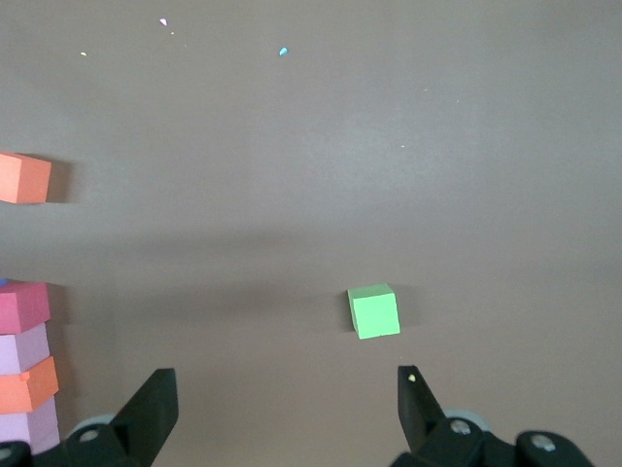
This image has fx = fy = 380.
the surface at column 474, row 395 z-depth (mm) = 603
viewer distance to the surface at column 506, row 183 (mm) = 566
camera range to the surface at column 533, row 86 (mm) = 550
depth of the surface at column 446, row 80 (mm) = 550
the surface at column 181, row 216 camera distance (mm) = 571
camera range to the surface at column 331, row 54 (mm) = 546
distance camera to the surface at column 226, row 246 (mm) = 577
